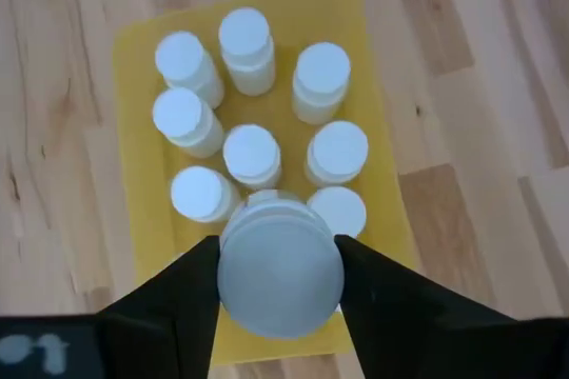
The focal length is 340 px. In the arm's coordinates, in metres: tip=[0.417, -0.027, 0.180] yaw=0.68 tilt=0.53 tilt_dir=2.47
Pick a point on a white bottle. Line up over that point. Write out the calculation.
White bottle: at (279, 276)
Where the gripper would land: (281, 252)
Gap right in the image ~ 0.000 m
Gap up in the image ~ -0.006 m
Image right, in the arm's axes = (cos(yaw), sin(yaw)) = (cos(0.68), sin(0.68)) = (0.778, 0.629)
Image up, in the arm's axes = (-sin(yaw), cos(yaw)) = (-0.629, 0.778)
Move = gap right * image right + gap up * image up = 0.000 * (0.778, 0.629) + (-0.006) * (-0.629, 0.778) = (0.004, -0.005) m
New position = tip + move = (0.417, -0.027) + (0.004, -0.005) = (0.421, -0.032) m
Length of the move = sqrt(0.004**2 + (-0.005)**2) = 0.006 m
Lined up before the move (within 0.02 m)? 0.006 < 0.02, so yes
